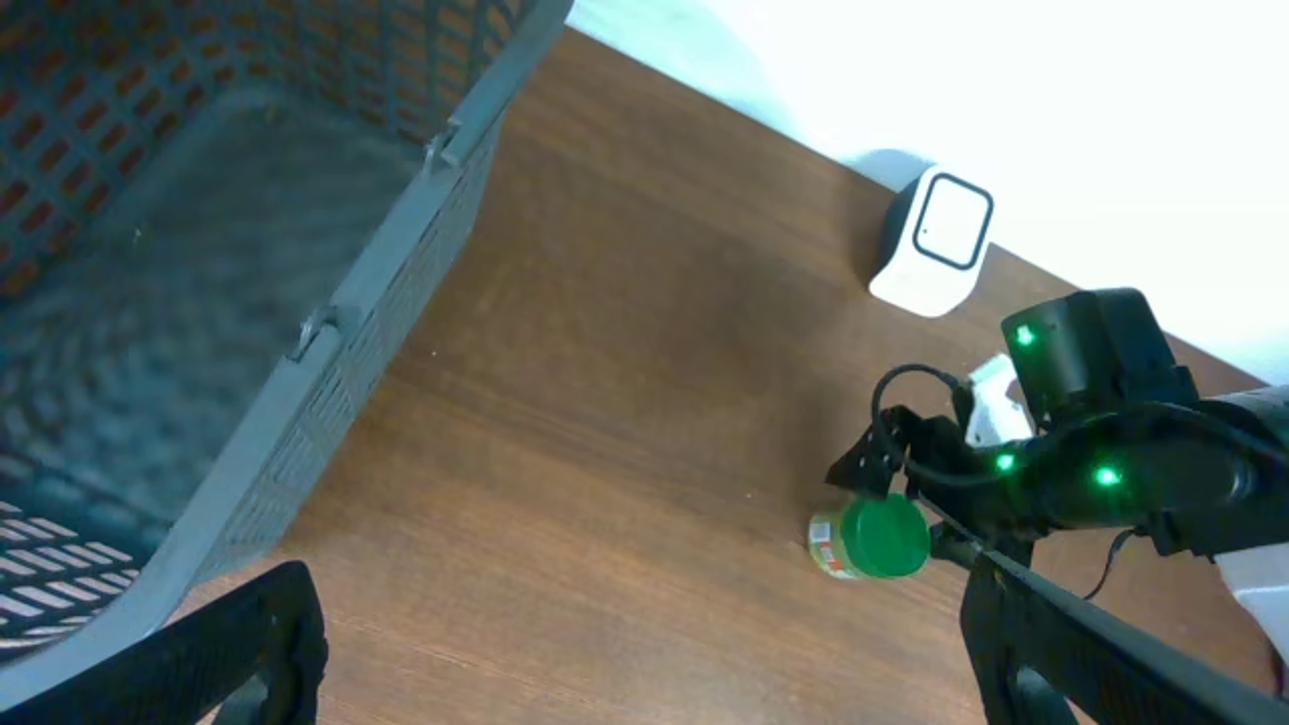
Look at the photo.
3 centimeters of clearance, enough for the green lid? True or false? False.
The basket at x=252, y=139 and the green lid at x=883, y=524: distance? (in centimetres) 59.1
